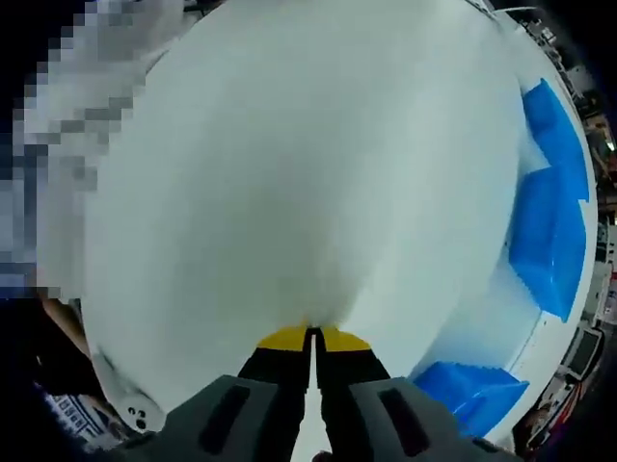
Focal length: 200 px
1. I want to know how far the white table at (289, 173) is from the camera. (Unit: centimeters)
~12.3 cm
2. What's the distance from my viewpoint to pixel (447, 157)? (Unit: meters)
~0.124 m
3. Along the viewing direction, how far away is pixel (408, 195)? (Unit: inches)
~4.9 in
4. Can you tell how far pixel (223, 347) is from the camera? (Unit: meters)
~0.126 m
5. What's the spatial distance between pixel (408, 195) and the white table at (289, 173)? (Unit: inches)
~3.1 in
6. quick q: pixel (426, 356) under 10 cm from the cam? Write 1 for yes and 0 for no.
0
